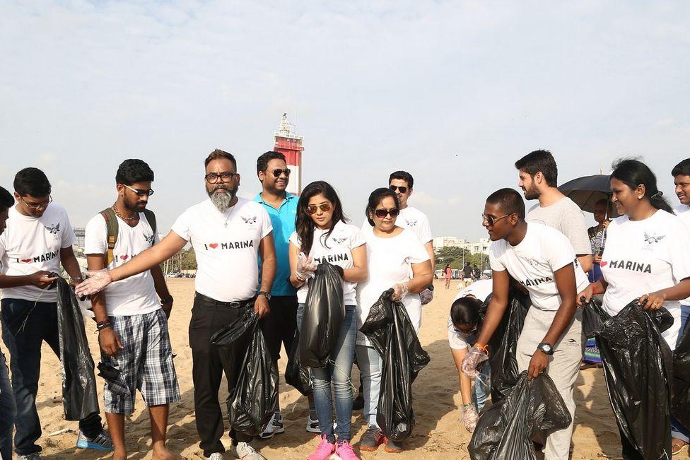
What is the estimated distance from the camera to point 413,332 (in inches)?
162

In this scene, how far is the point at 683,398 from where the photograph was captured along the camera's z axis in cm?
363

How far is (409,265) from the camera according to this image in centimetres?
427

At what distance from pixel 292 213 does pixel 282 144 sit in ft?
156

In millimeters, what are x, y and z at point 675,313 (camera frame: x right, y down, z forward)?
(2211, 560, 3787)

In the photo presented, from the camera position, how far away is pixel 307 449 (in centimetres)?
434

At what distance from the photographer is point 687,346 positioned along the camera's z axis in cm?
361

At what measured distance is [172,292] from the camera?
2826 centimetres

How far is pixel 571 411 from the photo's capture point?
127 inches

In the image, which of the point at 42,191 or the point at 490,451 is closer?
the point at 490,451

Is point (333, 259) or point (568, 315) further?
point (333, 259)

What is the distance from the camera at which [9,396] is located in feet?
11.0

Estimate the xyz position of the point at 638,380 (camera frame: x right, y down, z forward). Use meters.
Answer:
(1.56, 0.80, 3.01)

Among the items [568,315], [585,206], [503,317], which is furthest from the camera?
[585,206]

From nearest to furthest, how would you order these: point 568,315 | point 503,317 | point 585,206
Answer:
point 568,315 → point 503,317 → point 585,206

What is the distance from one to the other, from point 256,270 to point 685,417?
2.99 m

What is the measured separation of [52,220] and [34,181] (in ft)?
1.23

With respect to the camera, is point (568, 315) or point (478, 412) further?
point (478, 412)

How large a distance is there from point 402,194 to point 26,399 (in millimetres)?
3333

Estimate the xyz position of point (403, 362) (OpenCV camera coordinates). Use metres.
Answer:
(0.41, 0.94, 4.03)

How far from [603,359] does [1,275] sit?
12.2 feet

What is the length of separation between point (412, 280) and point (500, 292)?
84 centimetres

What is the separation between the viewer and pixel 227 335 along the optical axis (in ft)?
12.6
